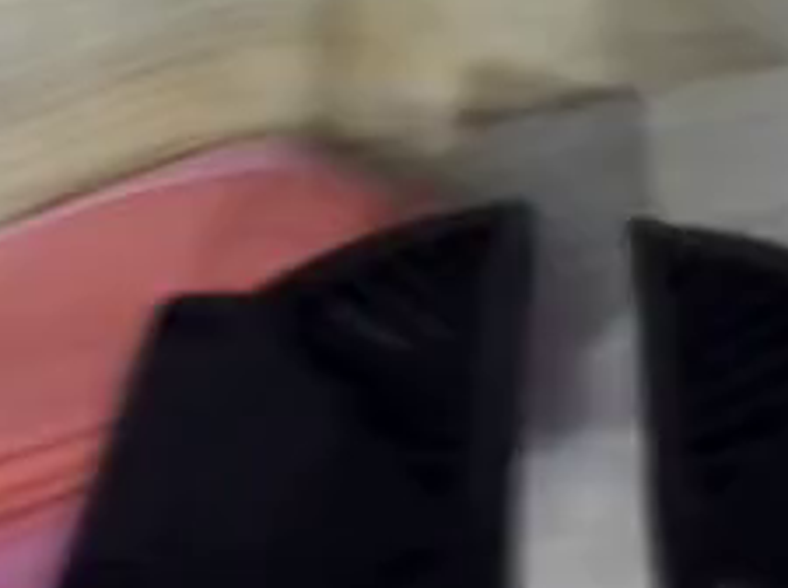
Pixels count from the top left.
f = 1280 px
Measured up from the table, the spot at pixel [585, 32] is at 0.00m.
